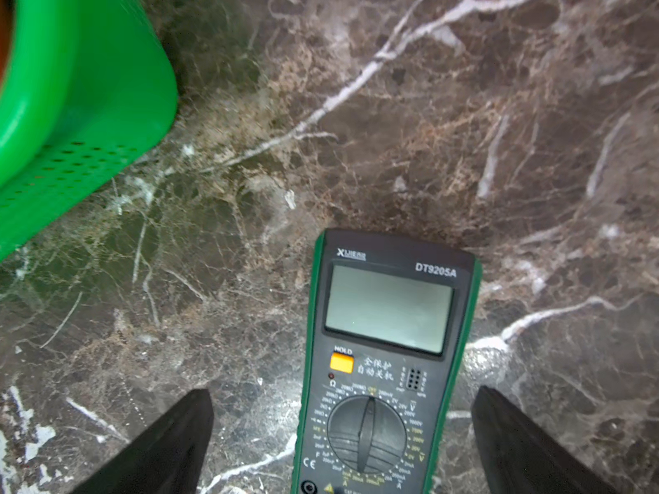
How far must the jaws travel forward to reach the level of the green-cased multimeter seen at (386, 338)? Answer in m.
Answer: 0.050 metres
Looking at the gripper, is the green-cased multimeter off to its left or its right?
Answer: right
